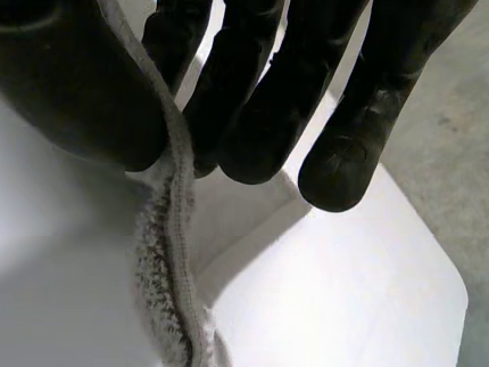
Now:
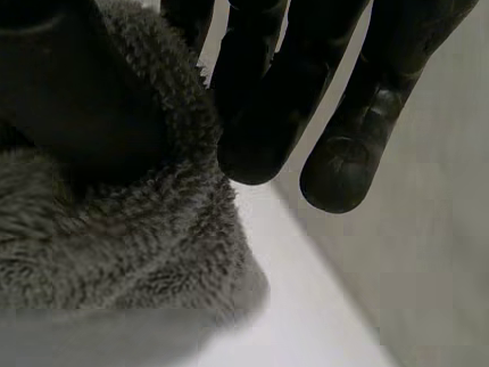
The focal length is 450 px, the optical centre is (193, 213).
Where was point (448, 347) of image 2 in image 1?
[431, 152]
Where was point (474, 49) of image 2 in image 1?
out of view
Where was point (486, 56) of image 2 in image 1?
out of view
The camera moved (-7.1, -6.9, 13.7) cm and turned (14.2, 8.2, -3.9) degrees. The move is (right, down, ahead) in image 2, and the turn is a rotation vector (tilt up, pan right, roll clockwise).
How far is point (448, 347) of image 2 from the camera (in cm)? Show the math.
Same point in image 1: (431, 152)
Lens distortion: small
Without the rotation = (431, 152) rotated by (-14.2, -8.2, 3.9) degrees = (354, 278)
Shift in x = 354 - 448 = -94 px
Pixels from centre = 354 - 193 = 161 px
Depth = (focal length * move right - pixels from centre * move ahead) / shift = (450 * (-7.1) - 161 * 13.7) / (-94) = (-3195 - 2205.7) / (-94) = -5400.7 / (-94) = 57.5 cm
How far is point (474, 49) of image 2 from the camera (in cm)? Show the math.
Same point in image 1: out of view, so can't triangulate
Estimated depth ~ 51.9 cm
